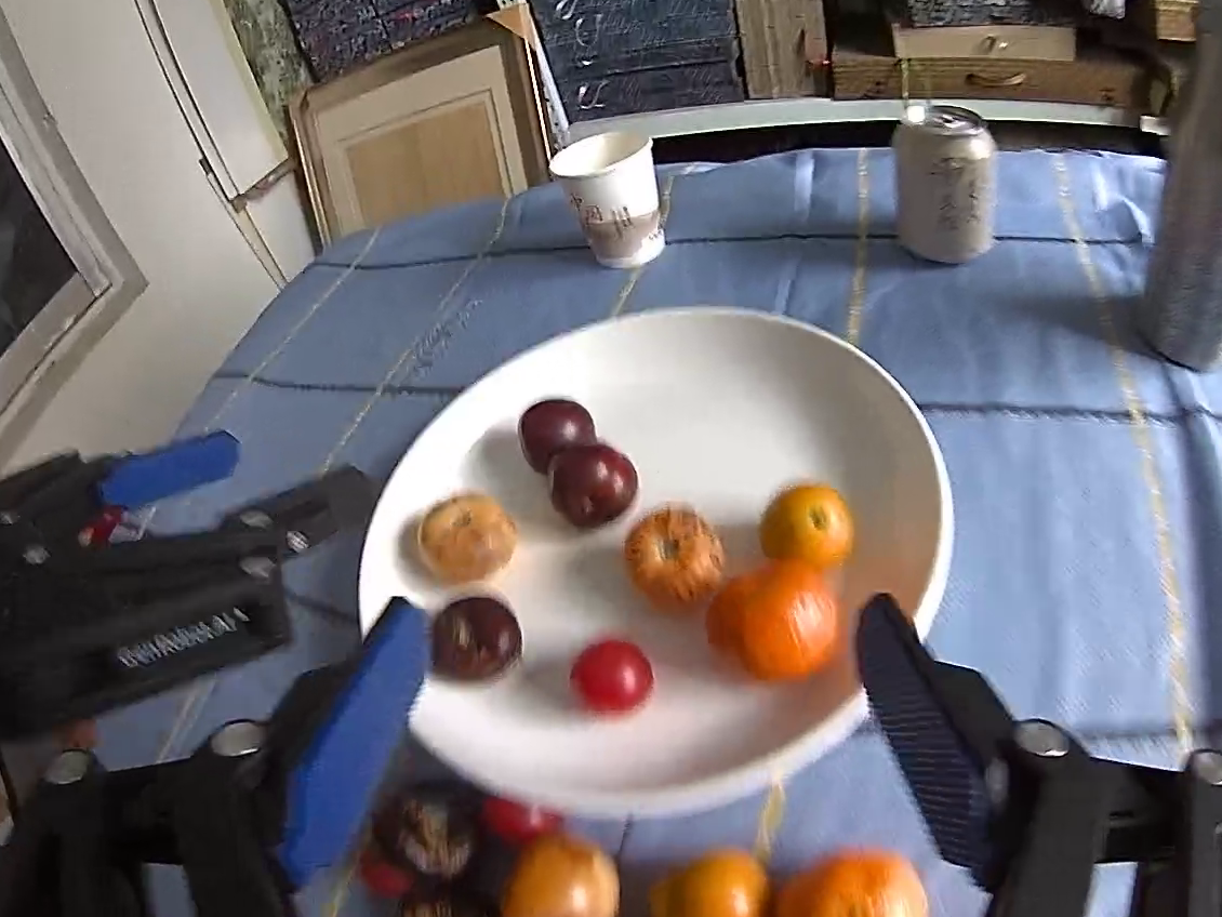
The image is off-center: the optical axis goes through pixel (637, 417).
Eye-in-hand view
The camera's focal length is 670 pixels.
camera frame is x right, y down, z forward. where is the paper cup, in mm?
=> (-25, -167, 411)
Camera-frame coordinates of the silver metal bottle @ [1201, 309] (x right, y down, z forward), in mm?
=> (297, -64, 260)
